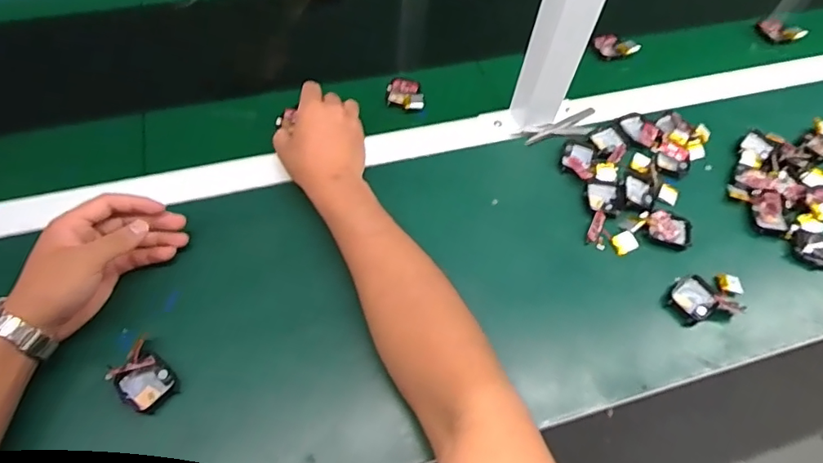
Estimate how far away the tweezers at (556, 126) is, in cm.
59.9
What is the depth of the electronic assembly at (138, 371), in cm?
41.6
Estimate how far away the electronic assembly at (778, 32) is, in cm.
73.0
